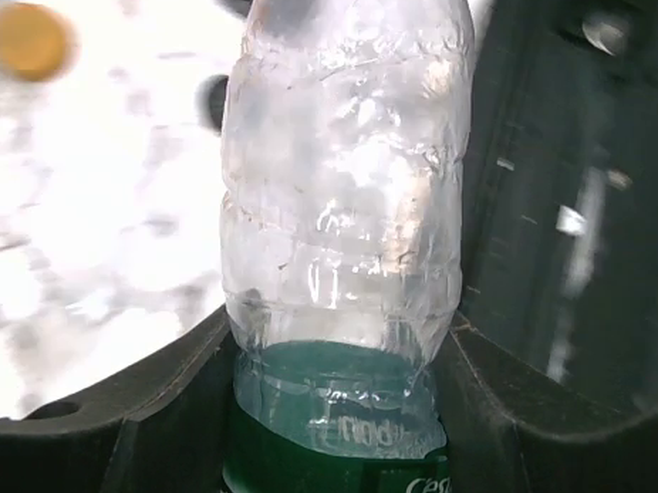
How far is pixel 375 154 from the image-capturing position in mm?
90

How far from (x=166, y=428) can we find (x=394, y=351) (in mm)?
35

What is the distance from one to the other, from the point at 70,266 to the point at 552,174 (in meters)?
0.28

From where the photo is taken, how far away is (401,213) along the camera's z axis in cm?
8.9

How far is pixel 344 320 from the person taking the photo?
8.8 centimetres

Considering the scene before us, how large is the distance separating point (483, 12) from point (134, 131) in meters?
0.23

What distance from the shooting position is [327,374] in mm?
88

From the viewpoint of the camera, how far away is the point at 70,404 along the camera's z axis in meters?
0.08

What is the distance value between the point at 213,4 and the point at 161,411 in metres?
0.30

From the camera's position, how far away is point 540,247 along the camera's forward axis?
33.4 cm

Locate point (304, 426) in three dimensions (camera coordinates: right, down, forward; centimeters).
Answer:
(-0.4, 2.9, 8.9)

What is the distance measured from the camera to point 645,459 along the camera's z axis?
0.114ft

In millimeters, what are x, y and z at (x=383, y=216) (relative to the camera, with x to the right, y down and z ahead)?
(9, -5, 89)

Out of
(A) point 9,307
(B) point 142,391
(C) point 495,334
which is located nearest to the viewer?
(B) point 142,391

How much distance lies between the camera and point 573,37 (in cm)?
35.1

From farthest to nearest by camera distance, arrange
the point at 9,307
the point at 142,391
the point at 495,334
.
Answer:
the point at 495,334 > the point at 9,307 > the point at 142,391

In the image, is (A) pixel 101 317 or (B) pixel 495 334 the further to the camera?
(B) pixel 495 334

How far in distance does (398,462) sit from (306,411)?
17 millimetres

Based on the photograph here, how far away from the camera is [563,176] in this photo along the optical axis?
34.1 centimetres

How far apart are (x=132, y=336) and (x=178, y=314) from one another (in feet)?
0.08

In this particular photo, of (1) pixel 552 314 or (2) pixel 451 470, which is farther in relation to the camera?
(1) pixel 552 314

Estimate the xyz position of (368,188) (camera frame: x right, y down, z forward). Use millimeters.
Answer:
(6, -9, 89)

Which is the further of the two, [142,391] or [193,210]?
[193,210]
